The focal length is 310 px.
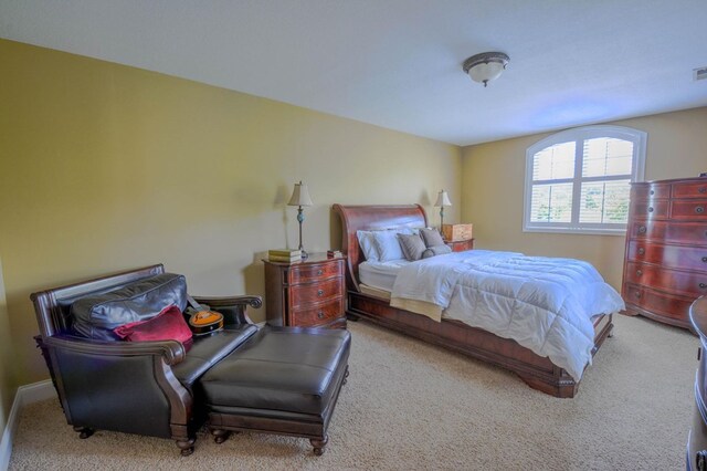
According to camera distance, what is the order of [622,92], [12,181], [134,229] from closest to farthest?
[12,181]
[134,229]
[622,92]

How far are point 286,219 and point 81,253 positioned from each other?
176 centimetres

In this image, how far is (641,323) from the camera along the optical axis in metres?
3.56

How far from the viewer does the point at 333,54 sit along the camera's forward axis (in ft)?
7.61

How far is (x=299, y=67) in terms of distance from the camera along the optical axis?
2535mm

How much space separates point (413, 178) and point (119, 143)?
371 centimetres

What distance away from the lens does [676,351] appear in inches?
113

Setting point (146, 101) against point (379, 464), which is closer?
point (379, 464)

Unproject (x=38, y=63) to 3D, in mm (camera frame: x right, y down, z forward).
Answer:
(-2147, -1169, 2131)

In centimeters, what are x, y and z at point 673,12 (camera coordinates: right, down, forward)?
(190, -132, 186)

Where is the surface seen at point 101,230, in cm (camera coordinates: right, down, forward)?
(-194, -4, 240)

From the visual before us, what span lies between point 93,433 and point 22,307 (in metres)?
1.04

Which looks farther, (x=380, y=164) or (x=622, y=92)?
(x=380, y=164)

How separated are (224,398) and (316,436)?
1.74 ft

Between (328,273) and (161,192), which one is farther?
(328,273)

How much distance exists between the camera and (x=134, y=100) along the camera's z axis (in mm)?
2490

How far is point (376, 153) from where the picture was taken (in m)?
4.32

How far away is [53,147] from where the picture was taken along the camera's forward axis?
2.20 metres

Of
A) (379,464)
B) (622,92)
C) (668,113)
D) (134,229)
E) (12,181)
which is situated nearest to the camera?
(379,464)

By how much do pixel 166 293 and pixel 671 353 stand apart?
4.29 meters

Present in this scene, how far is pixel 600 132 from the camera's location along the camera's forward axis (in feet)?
14.0

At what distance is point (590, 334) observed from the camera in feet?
7.44

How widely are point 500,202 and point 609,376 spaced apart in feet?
11.0
